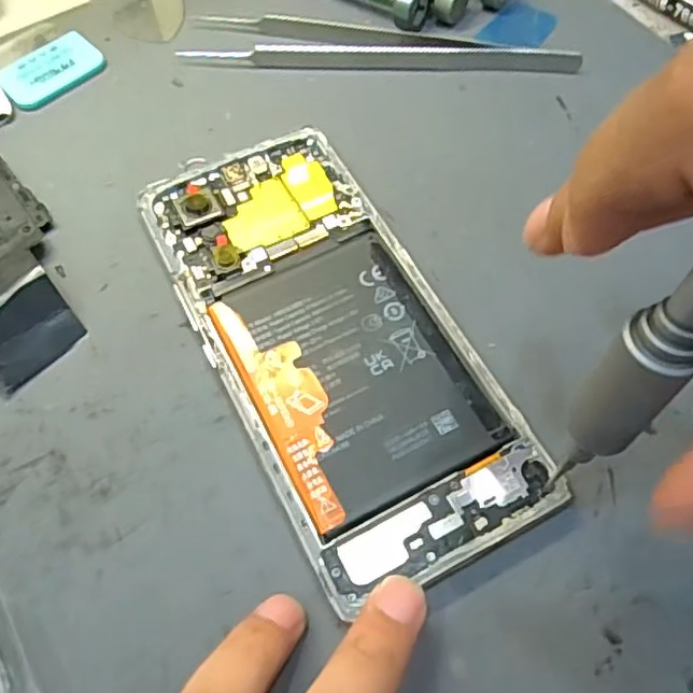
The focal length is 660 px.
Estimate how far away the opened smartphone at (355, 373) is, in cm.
20.7
